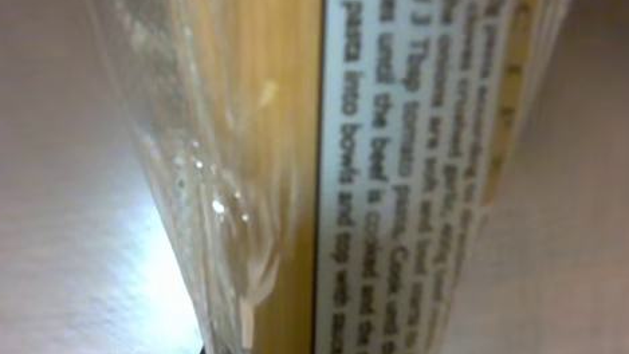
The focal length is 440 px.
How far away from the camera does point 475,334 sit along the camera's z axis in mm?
141

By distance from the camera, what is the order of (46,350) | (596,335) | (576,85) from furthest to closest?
(46,350) > (596,335) > (576,85)

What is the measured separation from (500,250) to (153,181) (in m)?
0.11

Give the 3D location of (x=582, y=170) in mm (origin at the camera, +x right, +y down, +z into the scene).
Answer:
(77, -2, 123)

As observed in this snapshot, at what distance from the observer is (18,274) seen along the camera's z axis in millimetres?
150

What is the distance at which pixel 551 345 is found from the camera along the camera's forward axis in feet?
0.46

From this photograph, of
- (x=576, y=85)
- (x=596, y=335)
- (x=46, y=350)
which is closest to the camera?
(x=576, y=85)

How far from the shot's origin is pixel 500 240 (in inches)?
5.17

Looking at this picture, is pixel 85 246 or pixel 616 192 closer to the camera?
pixel 616 192

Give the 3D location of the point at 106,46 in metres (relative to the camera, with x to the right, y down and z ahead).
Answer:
(-0.059, -0.037, 0.125)

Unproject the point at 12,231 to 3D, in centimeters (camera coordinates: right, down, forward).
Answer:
(-10.1, 1.8, 14.5)

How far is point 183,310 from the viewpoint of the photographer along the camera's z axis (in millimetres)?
148

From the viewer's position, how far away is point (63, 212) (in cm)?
14.1

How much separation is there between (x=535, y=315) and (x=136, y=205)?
0.13 m

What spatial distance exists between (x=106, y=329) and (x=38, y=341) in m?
0.03

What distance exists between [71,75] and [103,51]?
0.01m

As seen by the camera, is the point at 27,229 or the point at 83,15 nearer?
the point at 83,15

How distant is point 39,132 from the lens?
0.13 m

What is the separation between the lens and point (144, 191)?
0.448 feet

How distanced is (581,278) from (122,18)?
0.15 m

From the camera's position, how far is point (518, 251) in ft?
0.43

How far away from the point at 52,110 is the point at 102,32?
0.03 metres

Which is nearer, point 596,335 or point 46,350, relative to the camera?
point 596,335
